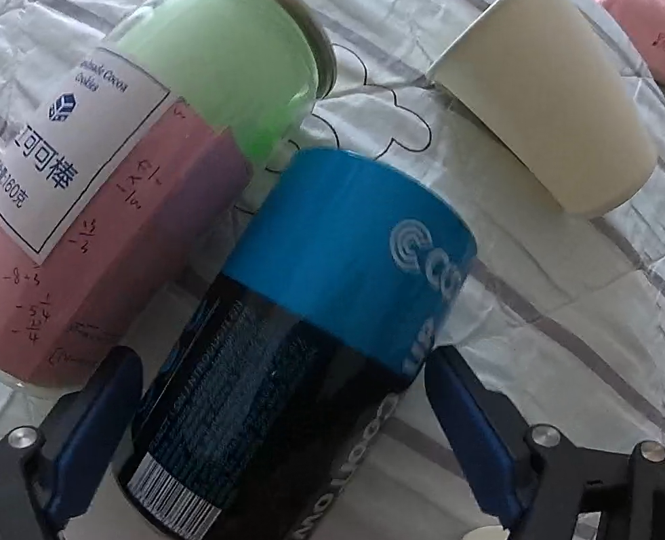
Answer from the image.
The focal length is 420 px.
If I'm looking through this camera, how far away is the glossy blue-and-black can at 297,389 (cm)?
8.5 cm
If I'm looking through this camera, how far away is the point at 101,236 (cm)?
8.2 cm
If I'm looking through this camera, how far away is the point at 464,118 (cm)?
16.5 cm
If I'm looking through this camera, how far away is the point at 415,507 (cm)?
14.1 cm
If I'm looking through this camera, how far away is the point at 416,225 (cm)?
9.5 cm
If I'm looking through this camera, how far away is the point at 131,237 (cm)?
8.5 cm
